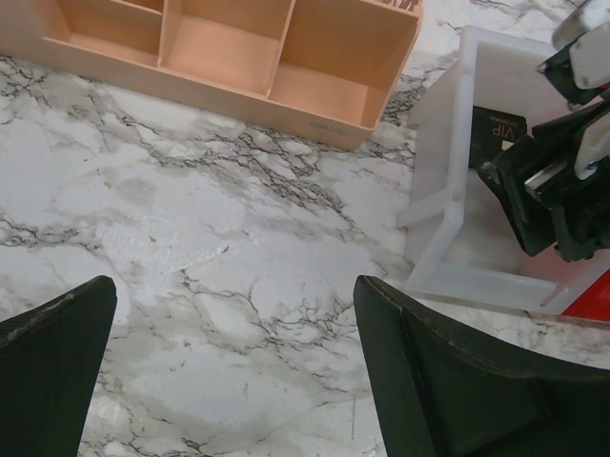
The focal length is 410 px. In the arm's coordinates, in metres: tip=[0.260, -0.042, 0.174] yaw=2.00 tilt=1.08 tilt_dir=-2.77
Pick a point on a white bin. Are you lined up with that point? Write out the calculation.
White bin: pixel (486, 80)
Where the gripper would land if lowered straight down: (221, 303)
Gap right in the picture: about 0.201 m
Gap up in the picture: about 0.170 m
Picture right, in the arm's axes = (cos(yaw), sin(yaw)) = (cos(2.00), sin(2.00)) = (-0.416, 0.909)
Picture up, in the arm's axes = (-sin(yaw), cos(yaw)) = (-0.909, -0.416)
Move = gap right * picture right + gap up * picture up = 0.201 * (-0.416, 0.909) + 0.170 * (-0.909, -0.416) = (-0.238, 0.112) m
New position = tip + move = (0.260, -0.042) + (-0.238, 0.112) = (0.022, 0.070) m
Length of the move = sqrt((-0.238)^2 + 0.112^2) = 0.263 m
Lined up (within 0.02 m)? 0.263 >= 0.02, so no
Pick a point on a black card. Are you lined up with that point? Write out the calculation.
Black card: pixel (498, 128)
Where the gripper would land if lowered straight down: (221, 303)
Gap right in the picture: about 0.233 m
Gap up in the picture: about 0.149 m
Picture right, in the arm's axes = (cos(yaw), sin(yaw)) = (cos(2.00), sin(2.00)) = (-0.416, 0.909)
Picture up, in the arm's axes = (-sin(yaw), cos(yaw)) = (-0.909, -0.416)
Move = gap right * picture right + gap up * picture up = 0.233 * (-0.416, 0.909) + 0.149 * (-0.909, -0.416) = (-0.232, 0.150) m
New position = tip + move = (0.260, -0.042) + (-0.232, 0.150) = (0.028, 0.108) m
Length of the move = sqrt((-0.232)^2 + 0.150^2) = 0.276 m
Lined up (within 0.02 m)? 0.276 >= 0.02, so no
